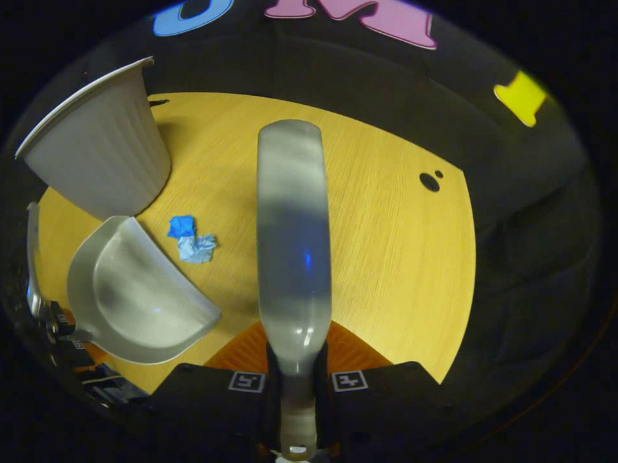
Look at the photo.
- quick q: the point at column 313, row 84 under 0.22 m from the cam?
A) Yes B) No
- B
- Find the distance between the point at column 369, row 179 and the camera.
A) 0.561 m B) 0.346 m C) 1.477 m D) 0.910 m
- B
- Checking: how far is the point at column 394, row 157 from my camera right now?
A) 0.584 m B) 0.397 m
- B
